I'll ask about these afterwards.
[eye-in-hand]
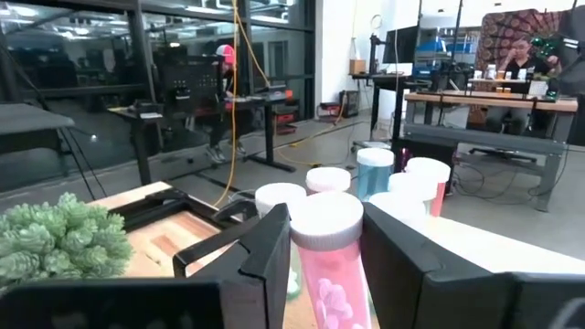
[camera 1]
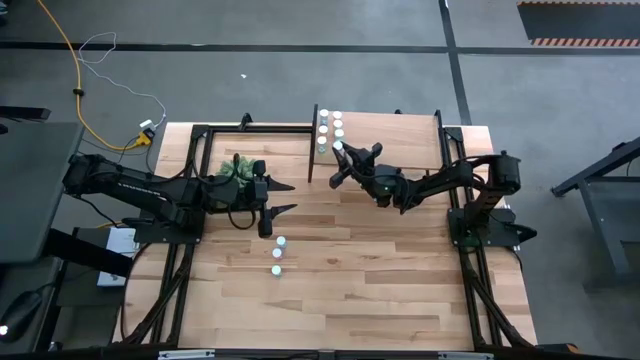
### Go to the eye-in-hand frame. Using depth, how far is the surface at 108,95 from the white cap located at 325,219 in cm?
384 cm

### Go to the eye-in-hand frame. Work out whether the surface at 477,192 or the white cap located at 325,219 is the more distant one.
The surface at 477,192

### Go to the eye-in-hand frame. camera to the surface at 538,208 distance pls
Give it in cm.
236 cm

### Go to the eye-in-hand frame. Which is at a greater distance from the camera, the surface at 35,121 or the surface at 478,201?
The surface at 478,201

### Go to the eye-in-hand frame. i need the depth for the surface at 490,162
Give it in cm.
336 cm

